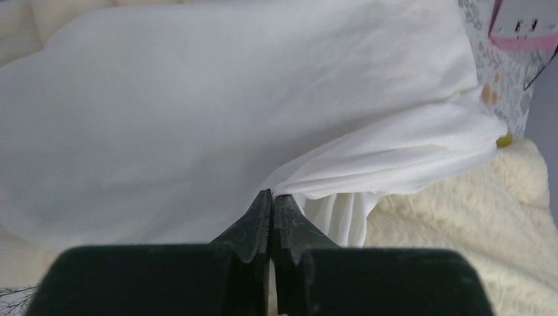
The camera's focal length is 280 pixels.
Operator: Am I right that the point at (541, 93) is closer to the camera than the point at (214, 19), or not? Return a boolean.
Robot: false
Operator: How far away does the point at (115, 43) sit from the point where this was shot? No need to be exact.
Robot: It's 18 cm away.
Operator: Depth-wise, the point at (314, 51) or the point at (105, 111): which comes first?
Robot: That's the point at (105, 111).
